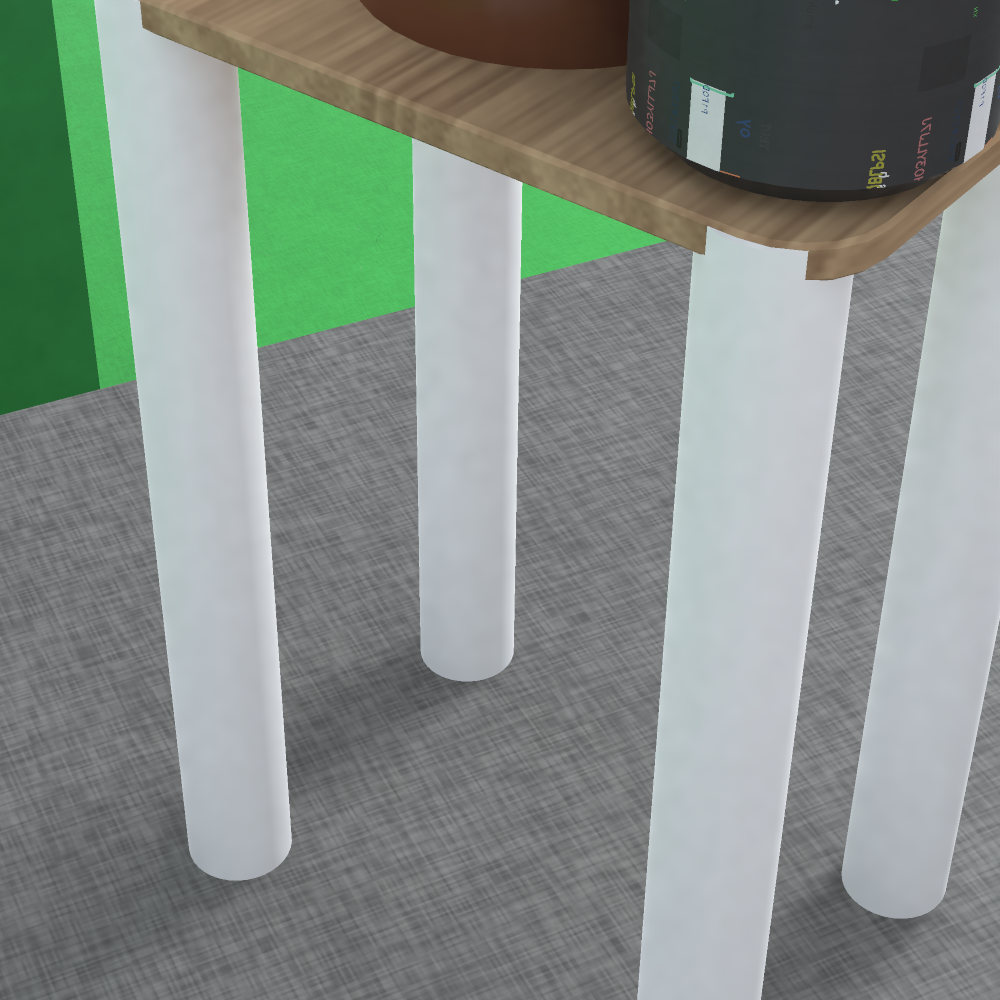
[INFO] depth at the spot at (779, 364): 40.1 centimetres
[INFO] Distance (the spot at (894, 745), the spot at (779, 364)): 20.5 centimetres
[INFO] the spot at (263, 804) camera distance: 61.1 centimetres
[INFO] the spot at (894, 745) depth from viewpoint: 58.0 centimetres
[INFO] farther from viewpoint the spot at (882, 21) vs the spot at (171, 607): the spot at (171, 607)
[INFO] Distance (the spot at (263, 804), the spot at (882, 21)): 31.7 centimetres
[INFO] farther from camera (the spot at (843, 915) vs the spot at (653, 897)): the spot at (843, 915)
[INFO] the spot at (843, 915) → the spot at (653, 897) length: 13.2 centimetres
